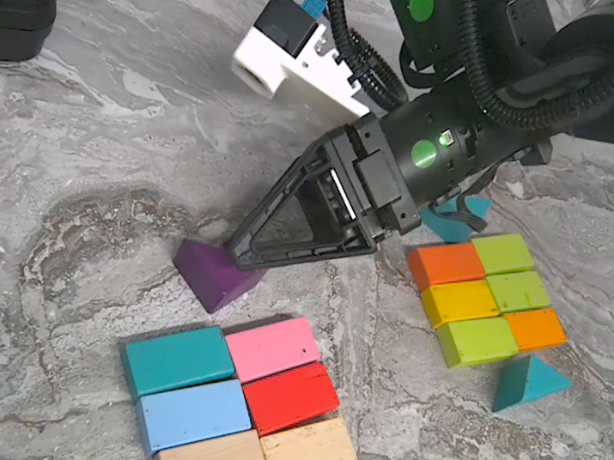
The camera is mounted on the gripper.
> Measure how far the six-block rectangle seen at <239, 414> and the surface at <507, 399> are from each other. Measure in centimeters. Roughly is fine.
Best guess: 21 cm.
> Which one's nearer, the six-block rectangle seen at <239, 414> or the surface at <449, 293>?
The six-block rectangle seen at <239, 414> is the nearer one.
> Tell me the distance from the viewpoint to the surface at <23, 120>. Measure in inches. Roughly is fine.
The surface at <23, 120> sits about 15 in away.
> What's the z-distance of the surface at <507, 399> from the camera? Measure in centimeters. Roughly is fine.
I'd say 42 cm.
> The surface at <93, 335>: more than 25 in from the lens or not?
no
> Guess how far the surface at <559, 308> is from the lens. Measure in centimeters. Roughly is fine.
Somewhere near 51 cm.
